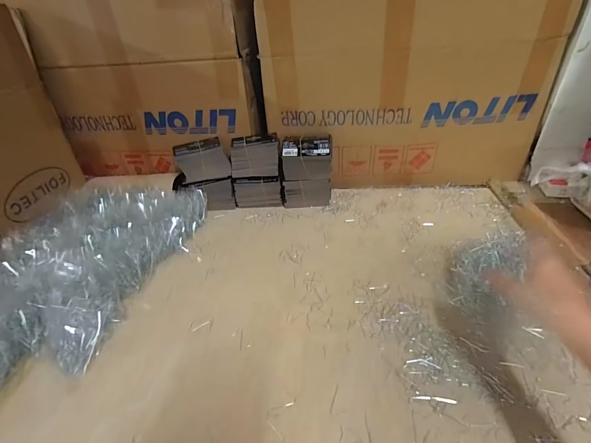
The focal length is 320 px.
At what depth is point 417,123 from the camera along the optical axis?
0.685 meters

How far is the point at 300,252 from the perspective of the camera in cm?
59.7

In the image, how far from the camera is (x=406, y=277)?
0.532 metres

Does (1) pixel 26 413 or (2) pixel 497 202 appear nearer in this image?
(1) pixel 26 413

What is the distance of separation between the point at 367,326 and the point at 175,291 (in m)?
0.313

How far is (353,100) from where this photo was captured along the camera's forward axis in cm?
66.5

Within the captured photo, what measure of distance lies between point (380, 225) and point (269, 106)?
13.65 inches

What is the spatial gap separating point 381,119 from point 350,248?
0.290 metres

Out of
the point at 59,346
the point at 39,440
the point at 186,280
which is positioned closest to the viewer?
the point at 39,440

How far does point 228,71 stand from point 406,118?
0.378 meters

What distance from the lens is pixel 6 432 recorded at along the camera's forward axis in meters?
0.381

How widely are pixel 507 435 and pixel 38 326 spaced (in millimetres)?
604

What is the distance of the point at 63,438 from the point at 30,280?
26.3 centimetres

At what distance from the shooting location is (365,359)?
41.7cm

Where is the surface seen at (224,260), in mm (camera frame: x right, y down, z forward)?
(-130, 73, 594)

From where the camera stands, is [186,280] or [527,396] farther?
[186,280]

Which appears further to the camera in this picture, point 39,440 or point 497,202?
point 497,202

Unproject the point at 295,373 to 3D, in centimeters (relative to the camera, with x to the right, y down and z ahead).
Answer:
(0.1, 18.9, 40.4)

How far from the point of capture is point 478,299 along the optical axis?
1.546 feet

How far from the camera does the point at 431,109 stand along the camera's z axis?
66.5 centimetres

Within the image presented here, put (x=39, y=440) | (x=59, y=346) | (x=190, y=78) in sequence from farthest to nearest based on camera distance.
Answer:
(x=190, y=78)
(x=59, y=346)
(x=39, y=440)

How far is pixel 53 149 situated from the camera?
703mm

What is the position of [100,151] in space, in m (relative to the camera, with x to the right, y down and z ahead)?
(-0.487, -0.174, 0.809)
